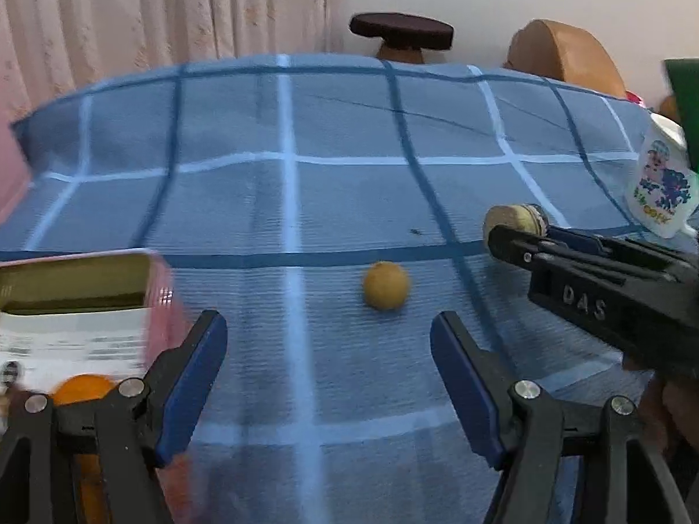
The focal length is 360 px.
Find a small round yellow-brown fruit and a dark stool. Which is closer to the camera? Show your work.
Small round yellow-brown fruit: at (385, 285), depth ≈ 17.9 cm
Dark stool: at (404, 33), depth ≈ 173.4 cm
Comparison: 17.9 < 173.4
Answer: small round yellow-brown fruit
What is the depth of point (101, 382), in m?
0.12
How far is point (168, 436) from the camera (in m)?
0.06
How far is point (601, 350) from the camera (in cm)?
15.7
